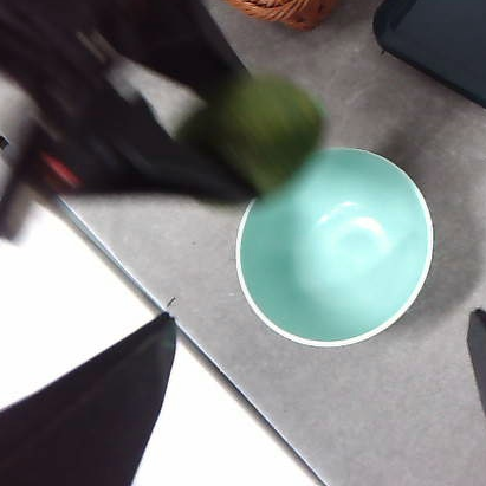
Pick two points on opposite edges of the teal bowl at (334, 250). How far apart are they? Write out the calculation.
Actual size ≈ 11.8 cm
Edge pixels: (257, 314), (417, 189)
Size in the image = √((417 − 257)² + (314 − 189)²) = 203 px
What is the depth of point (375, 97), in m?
0.401
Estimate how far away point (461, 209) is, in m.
0.353
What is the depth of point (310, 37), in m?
0.438
